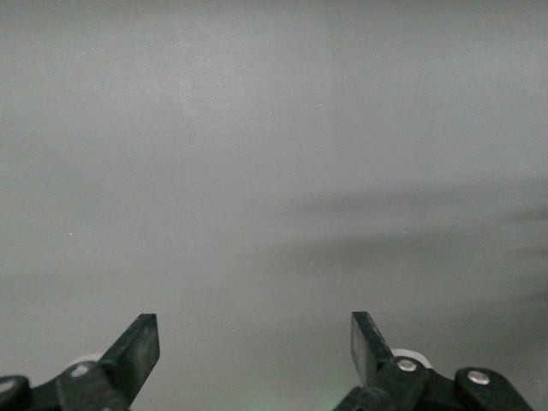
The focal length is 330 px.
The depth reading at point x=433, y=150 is 19.6 in.
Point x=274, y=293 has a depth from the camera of 22.0 in.
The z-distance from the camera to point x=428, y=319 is 22.4 in.
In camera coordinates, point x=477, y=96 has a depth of 18.8 in.
